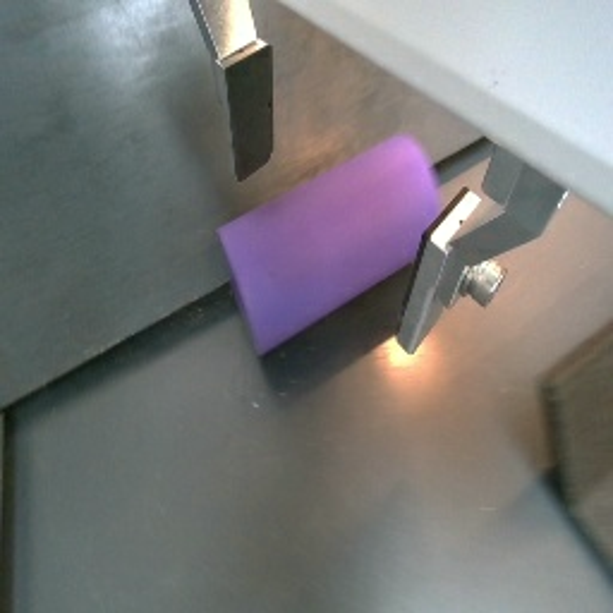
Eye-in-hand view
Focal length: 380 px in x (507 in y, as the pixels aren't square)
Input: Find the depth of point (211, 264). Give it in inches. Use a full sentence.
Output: From where the picture was taken, point (211, 264) is about 7.9 inches away.
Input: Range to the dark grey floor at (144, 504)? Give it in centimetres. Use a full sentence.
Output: From where the picture was taken, the dark grey floor at (144, 504) is about 16.1 centimetres away.
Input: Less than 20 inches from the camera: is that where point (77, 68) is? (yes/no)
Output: yes
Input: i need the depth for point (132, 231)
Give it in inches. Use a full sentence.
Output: The z-distance from the camera to point (132, 231) is 7.5 inches.
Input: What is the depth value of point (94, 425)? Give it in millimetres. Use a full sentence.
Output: From where the picture was taken, point (94, 425) is about 180 millimetres away.
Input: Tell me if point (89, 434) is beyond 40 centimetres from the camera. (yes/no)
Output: no
